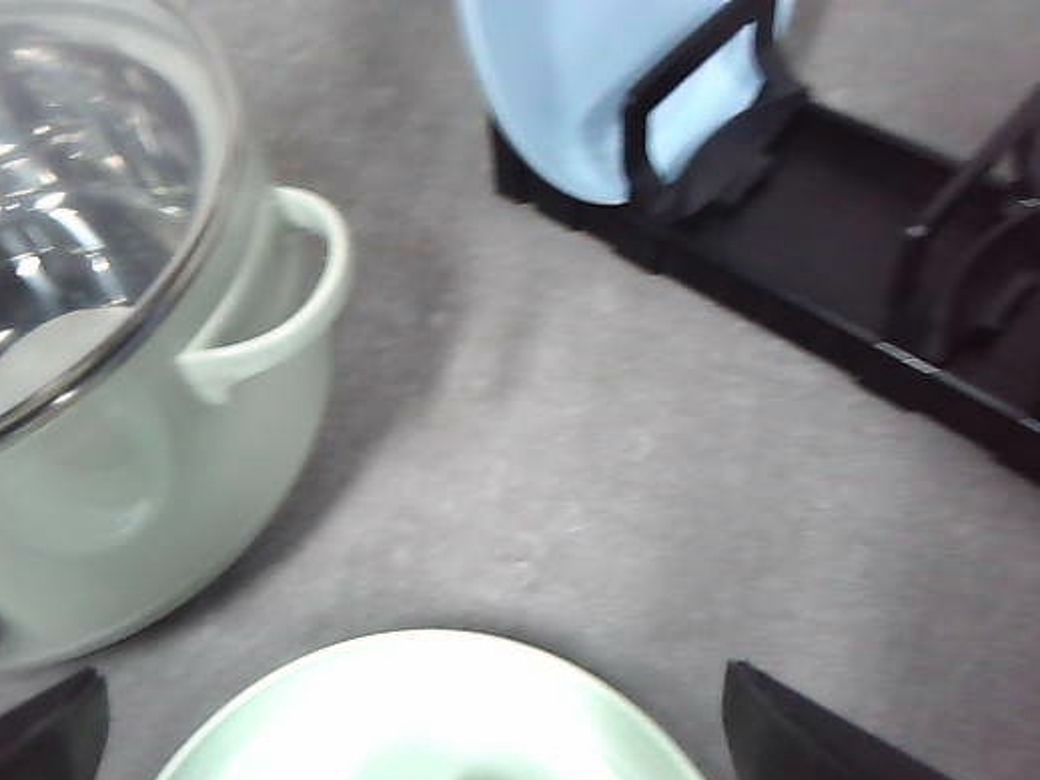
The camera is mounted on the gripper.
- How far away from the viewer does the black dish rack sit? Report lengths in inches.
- 12.6 inches, roughly.
